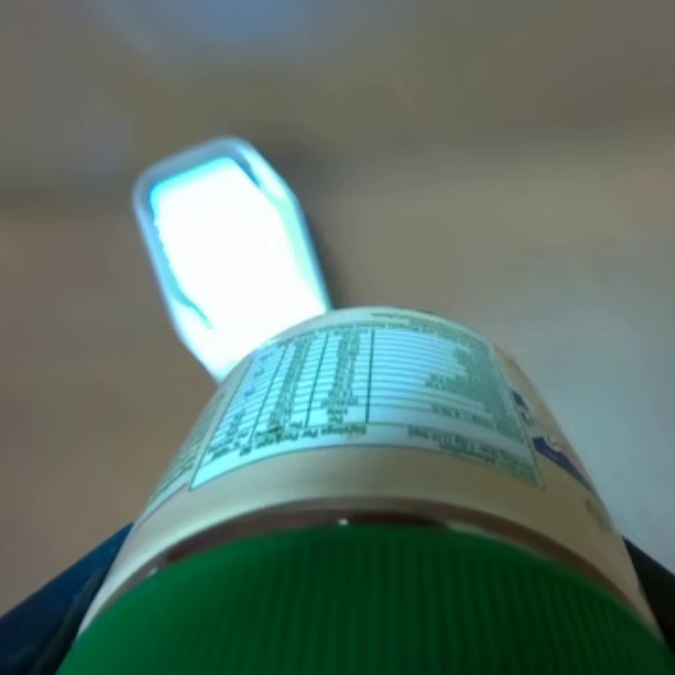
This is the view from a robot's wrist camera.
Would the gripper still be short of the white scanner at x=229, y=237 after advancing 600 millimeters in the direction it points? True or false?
False
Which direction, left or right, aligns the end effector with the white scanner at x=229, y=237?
left
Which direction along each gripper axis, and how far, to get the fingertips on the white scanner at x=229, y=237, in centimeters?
left by 9.5, then down by 3.1, then forward by 29.9
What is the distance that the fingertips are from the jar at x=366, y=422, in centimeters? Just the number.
3.1
